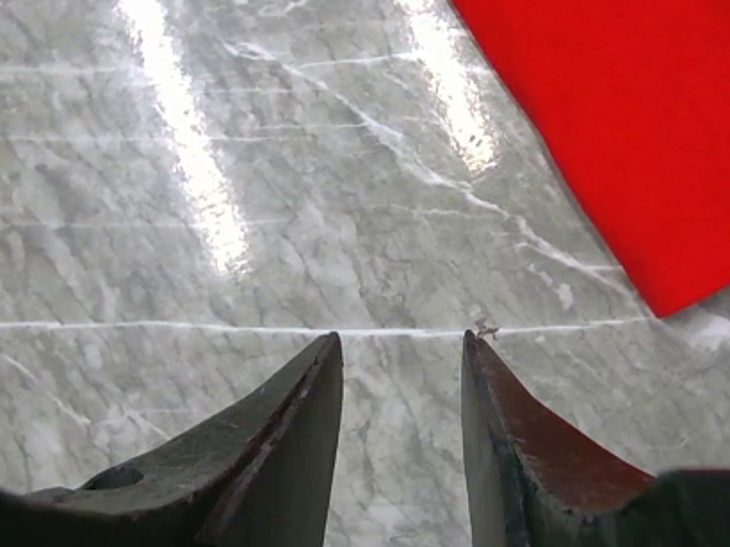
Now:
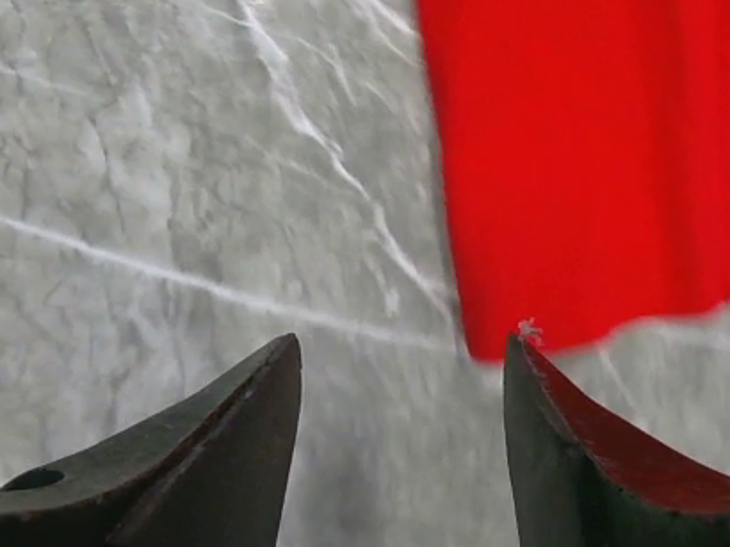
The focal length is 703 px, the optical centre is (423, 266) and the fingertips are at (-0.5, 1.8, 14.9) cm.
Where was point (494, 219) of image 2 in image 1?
[624, 187]
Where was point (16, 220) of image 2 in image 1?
[258, 326]
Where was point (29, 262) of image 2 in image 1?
[275, 355]
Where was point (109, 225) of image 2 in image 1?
[319, 308]
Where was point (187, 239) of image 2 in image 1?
[377, 299]
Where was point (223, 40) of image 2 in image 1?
[353, 142]
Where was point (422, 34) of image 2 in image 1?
[494, 68]
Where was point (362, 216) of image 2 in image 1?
[508, 230]
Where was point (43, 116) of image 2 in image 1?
[255, 247]
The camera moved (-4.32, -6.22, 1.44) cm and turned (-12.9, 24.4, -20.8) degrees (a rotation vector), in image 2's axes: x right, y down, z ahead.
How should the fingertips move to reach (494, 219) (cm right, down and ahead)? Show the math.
Match in image 1: (624, 187)
Lens distortion: small
Corrected for the turn = (624, 187) rotated by (12.9, -24.4, 20.8) degrees = (370, 51)
Parallax in y = 51 - 219 = -168 px
Pixels from centre = 51 - 266 = -215 px
Depth = (focal length * move down - pixels from centre * move ahead) / parallax = (703 * (-6.22) - (-215) * 1.44) / (-168) = (-4372.66 - (-309.6)) / (-168) = -4063.06 / (-168) = 24.2 cm
Right of the camera = (x - centre x) * depth / focal length = (494 - 423) * 24.2 / 703 = 2.4 cm
Down from the camera = (y - centre y) * depth / focal length = (219 - 266) * 24.2 / 703 = -1.6 cm
Offset = (right, down, depth) - fingertips = (2.4, -1.6, 24.2) - (-0.5, 1.8, 14.9) = (2.9, -3.4, 9.3) cm
Is that point where the fingertips would close? no
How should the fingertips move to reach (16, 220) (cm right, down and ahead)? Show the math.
Match in image 1: (258, 326)
Lens distortion: small
Corrected for the turn = (258, 326) rotated by (12.9, -24.4, 20.8) degrees = (-101, 20)
Parallax in y = 20 - 220 = -200 px
Pixels from centre = 20 - 266 = -246 px
Depth = (focal length * move down - pixels from centre * move ahead) / parallax = (703 * (-6.22) - (-246) * 1.44) / (-200) = (-4372.66 - (-354.24)) / (-200) = -4018.42 / (-200) = 20.1 cm
Right of the camera = (x - centre x) * depth / focal length = (16 - 423) * 20.1 / 703 = -11.6 cm
Down from the camera = (y - centre y) * depth / focal length = (220 - 266) * 20.1 / 703 = -1.3 cm
Offset = (right, down, depth) - fingertips = (-11.6, -1.3, 20.1) - (-0.5, 1.8, 14.9) = (-11.1, -3.1, 5.2) cm
Is that point where the fingertips would close? no
